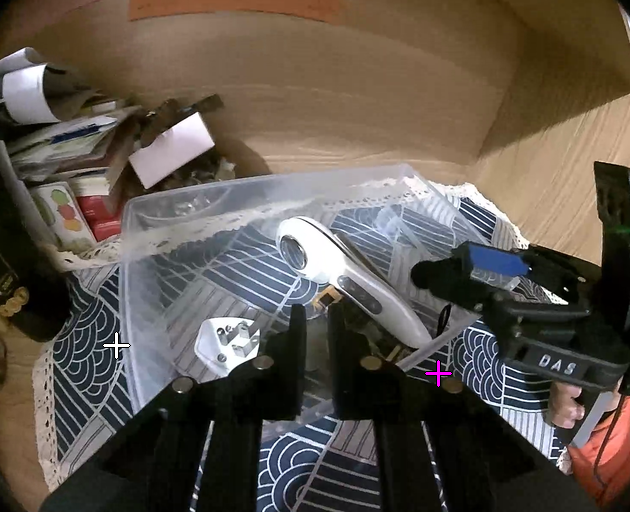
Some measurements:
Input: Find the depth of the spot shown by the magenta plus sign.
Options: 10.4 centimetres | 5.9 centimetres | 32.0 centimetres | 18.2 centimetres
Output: 18.2 centimetres
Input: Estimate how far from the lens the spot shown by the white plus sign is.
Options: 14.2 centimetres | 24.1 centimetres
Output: 14.2 centimetres
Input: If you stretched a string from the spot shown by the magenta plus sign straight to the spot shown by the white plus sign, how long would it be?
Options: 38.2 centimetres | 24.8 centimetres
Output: 24.8 centimetres
